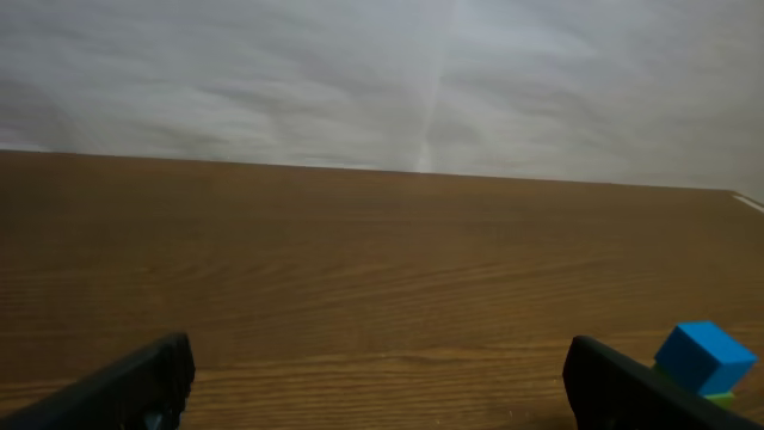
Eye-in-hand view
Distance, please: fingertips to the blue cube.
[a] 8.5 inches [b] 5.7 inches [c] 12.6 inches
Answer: [a]
